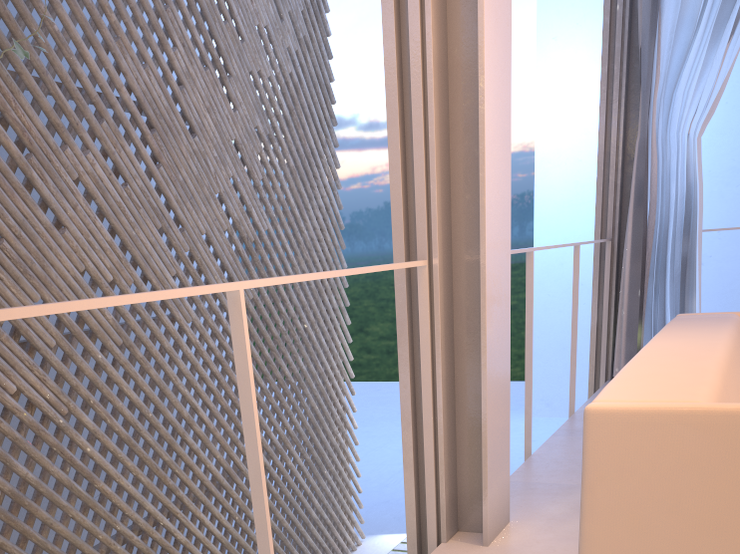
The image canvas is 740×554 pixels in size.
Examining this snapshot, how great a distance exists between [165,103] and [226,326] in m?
0.90

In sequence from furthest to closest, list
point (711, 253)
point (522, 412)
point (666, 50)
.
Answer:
point (522, 412), point (711, 253), point (666, 50)

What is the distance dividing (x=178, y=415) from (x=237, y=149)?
137 centimetres

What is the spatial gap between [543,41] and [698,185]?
6.70 meters

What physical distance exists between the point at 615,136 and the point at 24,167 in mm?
1908

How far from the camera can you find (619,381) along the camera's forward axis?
3.15 feet

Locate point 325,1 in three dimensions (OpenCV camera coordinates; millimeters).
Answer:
(-252, -1422, 5464)

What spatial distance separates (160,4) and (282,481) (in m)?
2.22

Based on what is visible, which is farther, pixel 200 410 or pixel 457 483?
pixel 200 410

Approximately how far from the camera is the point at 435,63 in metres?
1.44

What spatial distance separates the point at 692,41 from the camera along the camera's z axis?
3.06m

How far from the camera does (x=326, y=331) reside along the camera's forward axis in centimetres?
513

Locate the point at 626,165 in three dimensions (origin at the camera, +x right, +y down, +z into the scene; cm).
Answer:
(88, -35, 319)

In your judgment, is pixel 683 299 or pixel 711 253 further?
pixel 711 253

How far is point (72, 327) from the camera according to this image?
2.86 meters

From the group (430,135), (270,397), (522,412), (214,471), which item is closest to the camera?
(430,135)

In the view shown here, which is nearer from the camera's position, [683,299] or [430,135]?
[430,135]

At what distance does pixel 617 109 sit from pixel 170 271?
173 cm

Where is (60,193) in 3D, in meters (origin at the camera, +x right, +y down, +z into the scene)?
(-0.99, -0.24, 2.91)

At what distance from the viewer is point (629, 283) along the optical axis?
2.99 meters

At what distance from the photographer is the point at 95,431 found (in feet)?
9.46

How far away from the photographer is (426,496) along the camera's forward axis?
1.45 m

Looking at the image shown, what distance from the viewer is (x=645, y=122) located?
3.03 m
